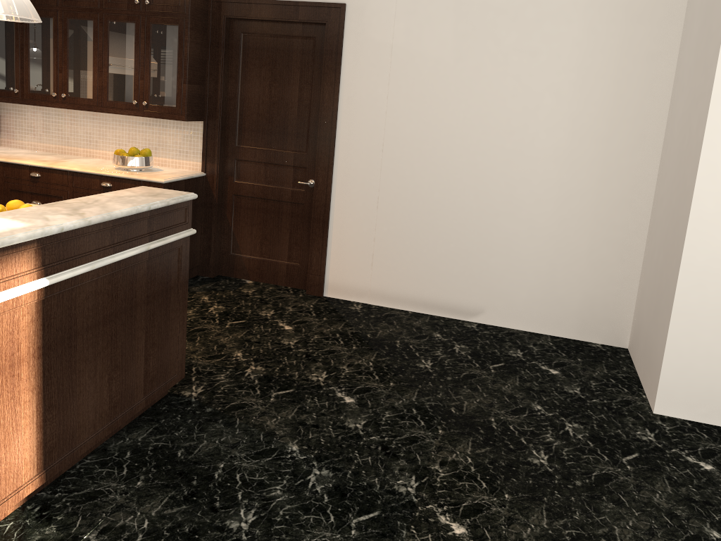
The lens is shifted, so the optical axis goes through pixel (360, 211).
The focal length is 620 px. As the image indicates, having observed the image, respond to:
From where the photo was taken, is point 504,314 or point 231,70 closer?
point 504,314

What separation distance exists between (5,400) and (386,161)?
3.22 m

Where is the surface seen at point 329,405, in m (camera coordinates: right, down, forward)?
(-0.17, 1.04, 3.35)

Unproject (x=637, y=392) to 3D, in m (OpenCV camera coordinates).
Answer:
(1.71, 1.11, 3.85)

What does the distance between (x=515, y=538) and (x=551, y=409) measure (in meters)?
1.20

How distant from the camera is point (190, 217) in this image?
3.16 m

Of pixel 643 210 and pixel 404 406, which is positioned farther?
pixel 643 210

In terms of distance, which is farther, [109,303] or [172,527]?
[109,303]

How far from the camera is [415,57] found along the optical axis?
4.66 m

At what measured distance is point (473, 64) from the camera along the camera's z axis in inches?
179

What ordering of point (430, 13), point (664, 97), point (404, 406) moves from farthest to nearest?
point (430, 13) > point (664, 97) > point (404, 406)

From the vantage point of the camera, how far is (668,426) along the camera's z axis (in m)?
3.44

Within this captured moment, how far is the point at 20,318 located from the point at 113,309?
20.6 inches

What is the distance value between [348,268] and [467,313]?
1.02 metres

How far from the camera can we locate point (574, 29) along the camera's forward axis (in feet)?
14.2

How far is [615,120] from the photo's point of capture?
4.36 m

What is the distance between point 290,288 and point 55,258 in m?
3.09

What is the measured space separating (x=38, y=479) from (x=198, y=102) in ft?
10.9

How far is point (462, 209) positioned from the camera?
4737 millimetres

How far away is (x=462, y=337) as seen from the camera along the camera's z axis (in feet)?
14.8

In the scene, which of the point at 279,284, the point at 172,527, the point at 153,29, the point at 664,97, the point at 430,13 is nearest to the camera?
the point at 172,527

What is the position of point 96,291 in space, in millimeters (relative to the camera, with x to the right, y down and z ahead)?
(-1075, 327, 2535)

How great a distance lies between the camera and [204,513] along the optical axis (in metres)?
2.42
